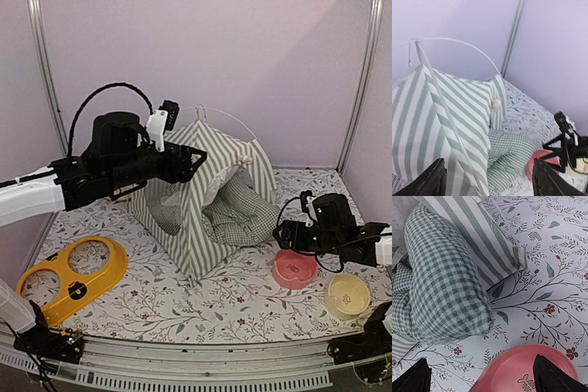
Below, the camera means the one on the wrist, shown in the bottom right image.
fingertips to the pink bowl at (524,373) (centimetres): right 6.0, down 8.1, forward 4.0
